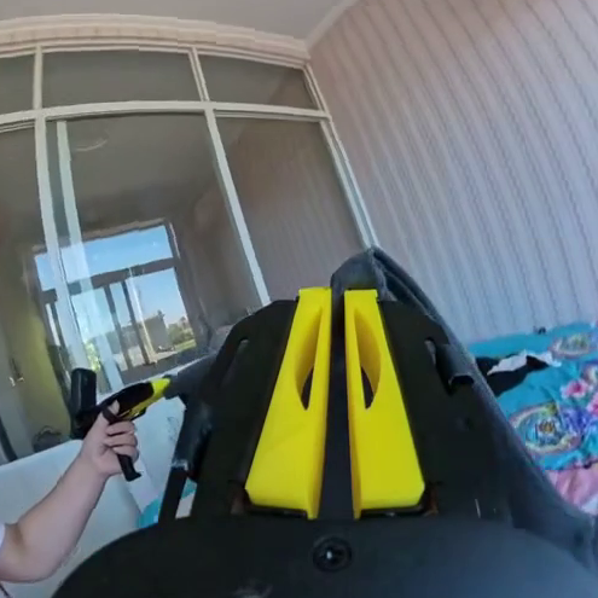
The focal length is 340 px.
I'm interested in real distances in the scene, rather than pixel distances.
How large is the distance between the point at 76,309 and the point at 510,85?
7.345 ft

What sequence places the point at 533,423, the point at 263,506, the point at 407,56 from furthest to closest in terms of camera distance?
the point at 407,56
the point at 533,423
the point at 263,506

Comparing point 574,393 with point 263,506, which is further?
point 574,393

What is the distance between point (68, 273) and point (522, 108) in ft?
7.205

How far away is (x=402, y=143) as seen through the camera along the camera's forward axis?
1802 mm

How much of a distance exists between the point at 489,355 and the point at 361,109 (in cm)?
166.9

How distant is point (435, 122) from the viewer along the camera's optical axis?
1595 mm

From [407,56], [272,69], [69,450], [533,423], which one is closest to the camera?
[533,423]

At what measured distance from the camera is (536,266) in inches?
54.64

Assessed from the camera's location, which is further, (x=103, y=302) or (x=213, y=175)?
(x=213, y=175)

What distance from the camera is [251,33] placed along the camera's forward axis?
75.34 inches

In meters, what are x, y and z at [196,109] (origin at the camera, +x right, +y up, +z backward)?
(-0.604, 1.062, -1.709)

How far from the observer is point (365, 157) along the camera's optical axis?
205.0 centimetres

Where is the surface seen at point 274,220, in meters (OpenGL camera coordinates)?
(-0.149, 0.465, -1.981)

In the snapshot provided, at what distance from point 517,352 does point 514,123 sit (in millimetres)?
1081

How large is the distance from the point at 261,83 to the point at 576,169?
1958 mm

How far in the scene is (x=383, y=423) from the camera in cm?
7.0

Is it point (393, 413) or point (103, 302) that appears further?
point (103, 302)

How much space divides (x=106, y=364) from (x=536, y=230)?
81.81 inches

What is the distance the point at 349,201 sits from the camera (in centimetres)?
216.4

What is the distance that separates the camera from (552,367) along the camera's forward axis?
3.305 ft

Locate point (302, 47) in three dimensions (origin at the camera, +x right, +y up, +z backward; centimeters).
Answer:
(-1.6, 187.7, -213.2)

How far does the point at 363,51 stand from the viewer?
70.71 inches
